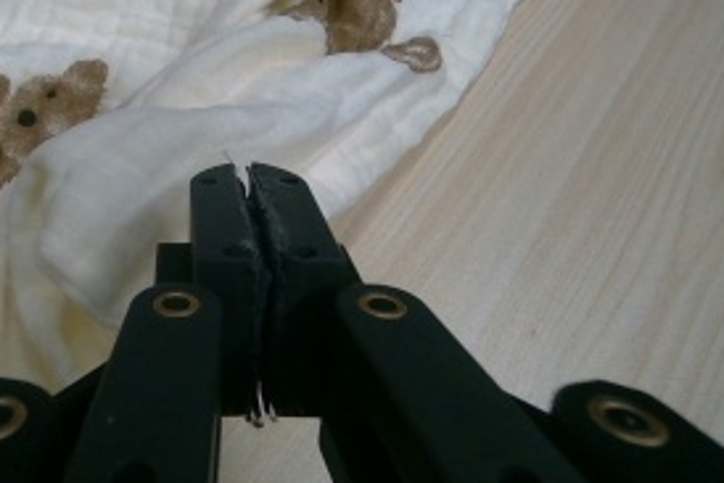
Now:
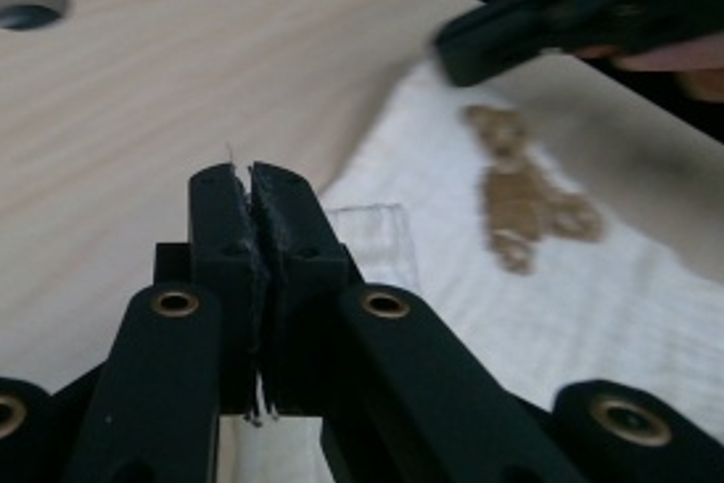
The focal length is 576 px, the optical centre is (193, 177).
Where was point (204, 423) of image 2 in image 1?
on the gripper
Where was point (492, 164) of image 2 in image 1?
out of view
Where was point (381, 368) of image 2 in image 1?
on the gripper
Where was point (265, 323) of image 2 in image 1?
on the gripper
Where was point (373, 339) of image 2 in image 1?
on the gripper
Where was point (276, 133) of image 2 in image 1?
out of view
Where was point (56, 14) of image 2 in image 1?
out of view
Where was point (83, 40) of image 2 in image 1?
out of view
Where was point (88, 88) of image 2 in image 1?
out of view
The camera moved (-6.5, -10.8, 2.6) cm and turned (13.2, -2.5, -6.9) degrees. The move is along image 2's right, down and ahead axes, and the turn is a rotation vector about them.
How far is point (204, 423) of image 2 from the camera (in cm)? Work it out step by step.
Match in image 1: it moves with the camera, so can't triangulate
Estimated depth ≈ 5.4 cm
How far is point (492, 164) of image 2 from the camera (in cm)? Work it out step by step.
Match in image 1: out of view, so can't triangulate
Estimated depth ≈ 27.6 cm
